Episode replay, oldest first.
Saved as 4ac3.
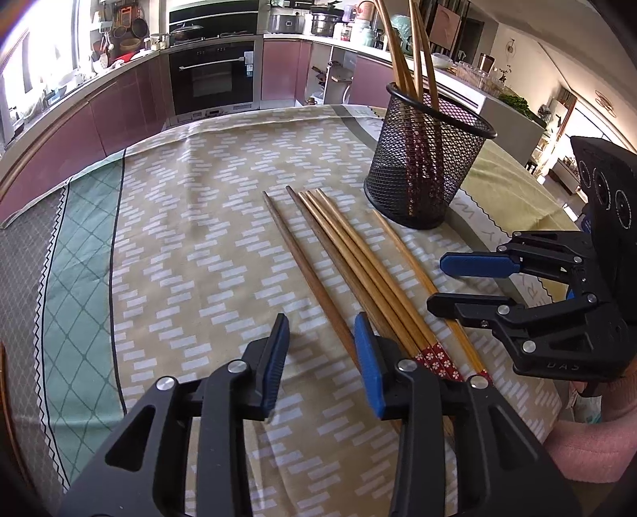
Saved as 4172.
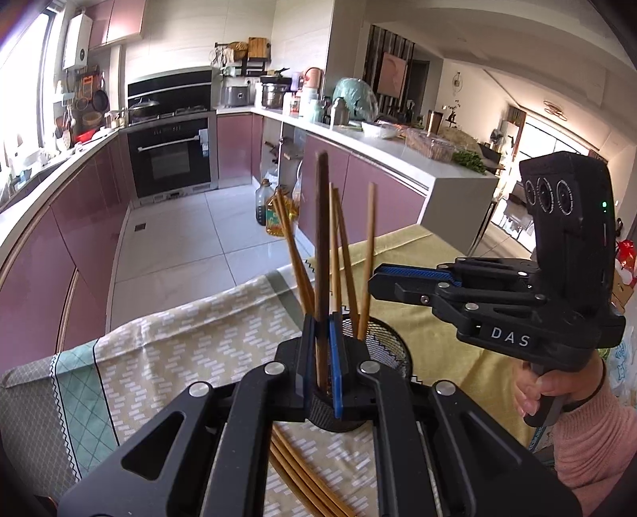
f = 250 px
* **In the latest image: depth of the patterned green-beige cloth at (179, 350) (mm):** 244
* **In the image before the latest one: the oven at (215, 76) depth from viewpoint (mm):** 1568
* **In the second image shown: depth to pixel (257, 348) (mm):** 273
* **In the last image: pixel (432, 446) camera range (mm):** 53
